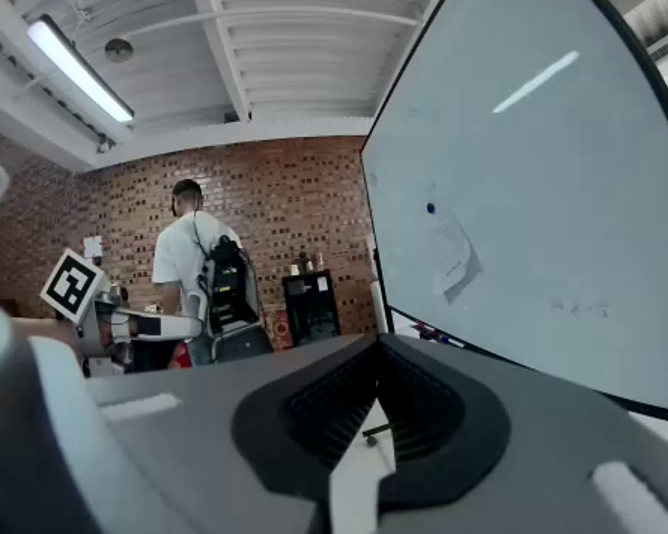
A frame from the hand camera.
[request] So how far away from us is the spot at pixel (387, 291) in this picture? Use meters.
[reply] 1.152
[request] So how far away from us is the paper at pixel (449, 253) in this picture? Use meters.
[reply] 0.549
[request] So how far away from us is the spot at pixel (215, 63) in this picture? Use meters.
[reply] 1.454
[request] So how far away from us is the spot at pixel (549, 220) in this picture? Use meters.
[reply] 0.243
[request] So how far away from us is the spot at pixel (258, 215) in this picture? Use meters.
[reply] 2.289
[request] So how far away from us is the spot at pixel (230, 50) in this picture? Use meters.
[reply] 1.236
